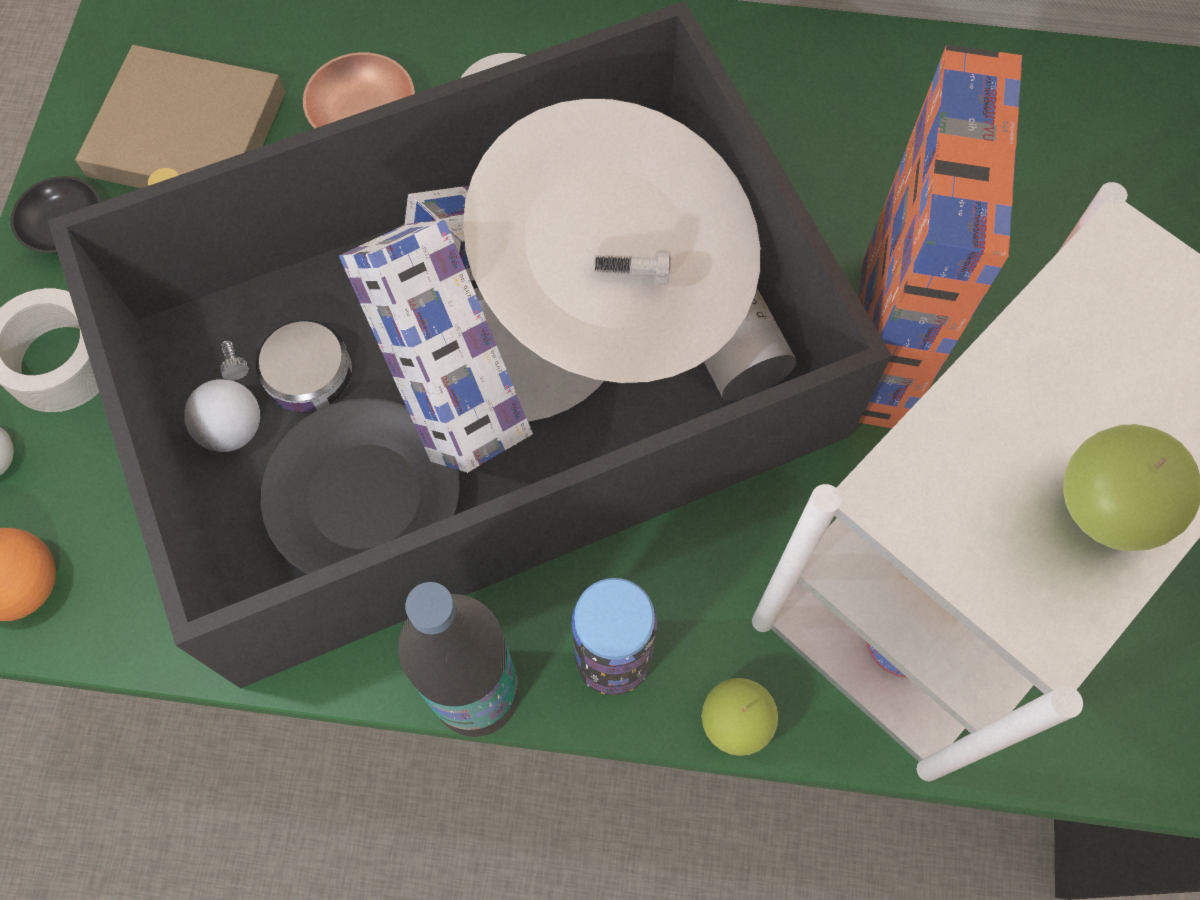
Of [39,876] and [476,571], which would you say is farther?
[39,876]

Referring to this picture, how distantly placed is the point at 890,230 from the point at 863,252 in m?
0.167

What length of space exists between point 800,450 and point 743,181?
254 millimetres

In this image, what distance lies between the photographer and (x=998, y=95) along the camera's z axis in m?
0.883

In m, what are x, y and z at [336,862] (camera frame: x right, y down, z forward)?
(-0.389, 0.609, 1.752)

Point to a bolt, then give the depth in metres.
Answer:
[638, 265], 1.029 metres

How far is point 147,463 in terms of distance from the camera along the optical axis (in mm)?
961

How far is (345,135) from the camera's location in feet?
3.459

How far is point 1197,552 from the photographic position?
1.078 m

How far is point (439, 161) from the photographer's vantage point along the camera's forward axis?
1.142 meters

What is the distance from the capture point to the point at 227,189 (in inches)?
41.47

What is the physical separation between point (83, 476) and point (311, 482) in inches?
8.50

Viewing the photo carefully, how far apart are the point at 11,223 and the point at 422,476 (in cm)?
50.1

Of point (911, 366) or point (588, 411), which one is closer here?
point (911, 366)

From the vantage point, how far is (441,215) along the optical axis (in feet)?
3.367

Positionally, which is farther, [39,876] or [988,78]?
[39,876]

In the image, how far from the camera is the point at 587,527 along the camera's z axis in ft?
3.398

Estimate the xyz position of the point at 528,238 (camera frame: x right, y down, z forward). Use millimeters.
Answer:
(-62, -184, 1034)

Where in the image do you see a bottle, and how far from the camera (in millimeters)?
(458, 660), 818 millimeters
